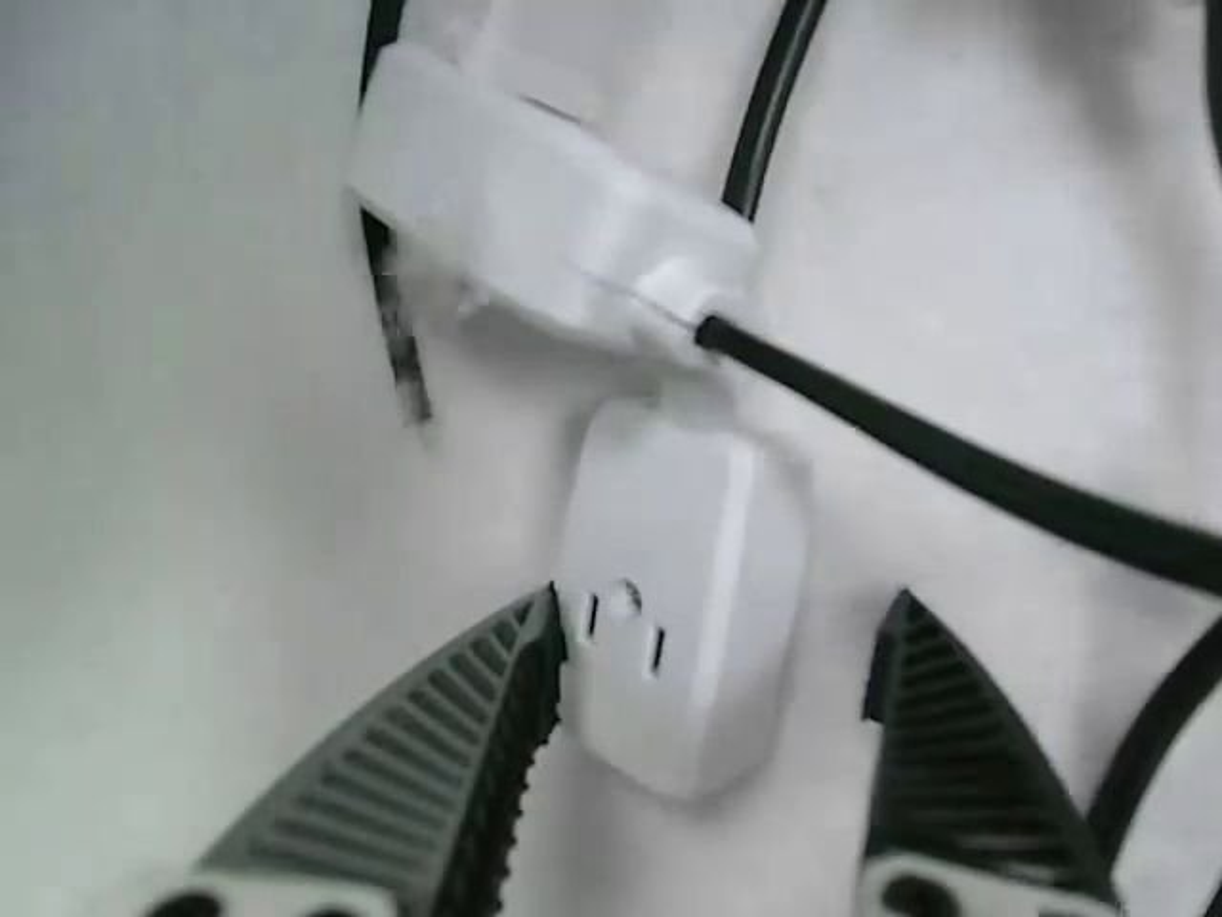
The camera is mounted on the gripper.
Before I do anything, I need to know how wide the outlet socket is. Roughly is fine. Spell it out. Forty millimetres
What size is the outlet socket along its longest edge? Roughly is fine. Spell it out. Fifty-eight millimetres
